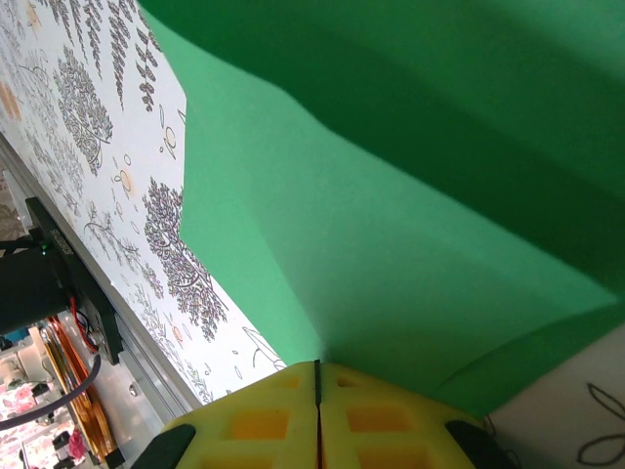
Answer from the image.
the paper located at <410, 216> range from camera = 5.7 centimeters
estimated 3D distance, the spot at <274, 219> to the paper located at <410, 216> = 3.5 centimeters
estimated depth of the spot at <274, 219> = 8.3 centimeters
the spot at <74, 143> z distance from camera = 19.8 centimeters
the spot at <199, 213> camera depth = 11.2 centimeters
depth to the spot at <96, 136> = 16.7 centimeters
